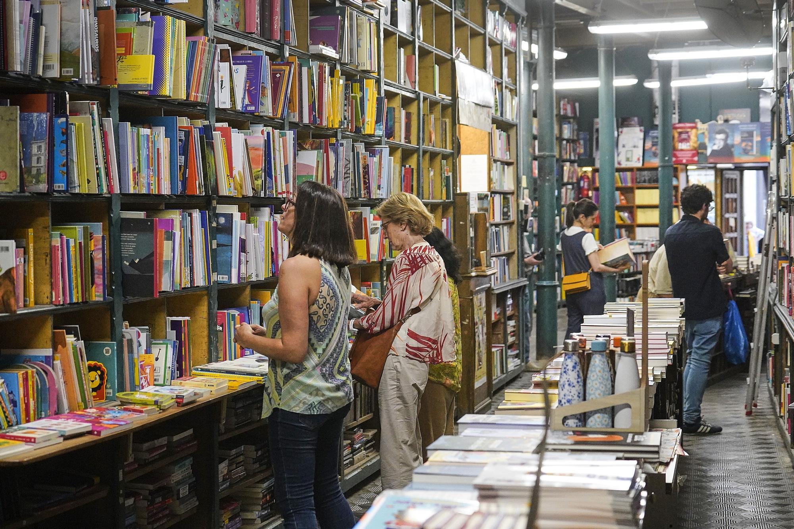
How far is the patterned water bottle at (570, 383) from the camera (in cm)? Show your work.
Edges: (571, 339), (570, 426)
Actual size ≈ 26.0 cm
Size in the image = √((571 − 570)² + (426 − 339)²) = 87 px
Focal length ≈ 850 px
Depth = focal length × actual size / size in the image = 850 × 26.0 / 87 = 254.0 cm
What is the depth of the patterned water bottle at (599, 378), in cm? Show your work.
Edges: (599, 339), (599, 428)
Actual size ≈ 26.0 cm
Size in the image = 428 − 339 = 89 px
Depth = focal length × actual size / size in the image = 850 × 26.0 / 89 = 248.3 cm
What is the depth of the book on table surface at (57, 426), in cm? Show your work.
Edges: (23, 424), (90, 431)
Actual size ≈ 20.3 cm
Size in the image = √((90 − 23)² + (431 − 424)²) = 67 px
Depth = focal length × actual size / size in the image = 850 × 20.3 / 67 = 257.5 cm
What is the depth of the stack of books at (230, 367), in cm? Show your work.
Edges: (193, 367), (266, 376)
Actual size ≈ 30.9 cm
Size in the image = √((266 − 193)² + (376 − 367)²) = 74 px
Depth = focal length × actual size / size in the image = 850 × 30.9 / 74 = 354.9 cm
